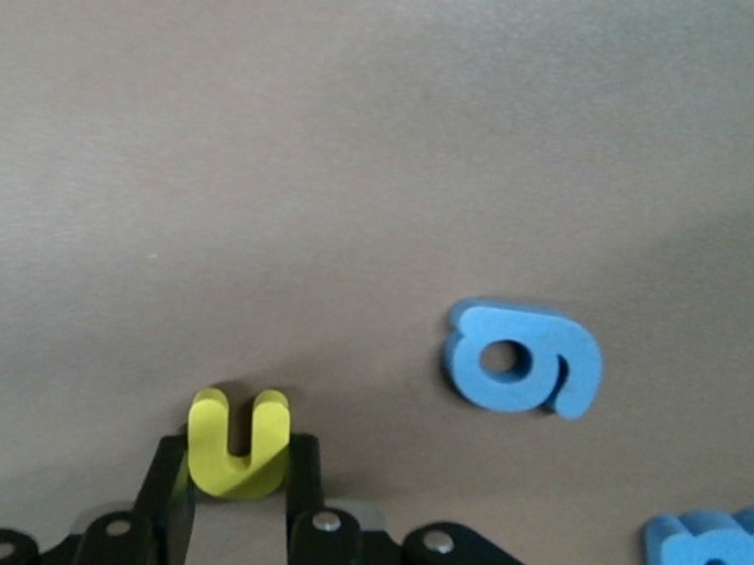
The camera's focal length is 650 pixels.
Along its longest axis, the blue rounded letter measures 0.035 m.
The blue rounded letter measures 0.025 m across.
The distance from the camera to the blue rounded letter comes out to 0.151 m.
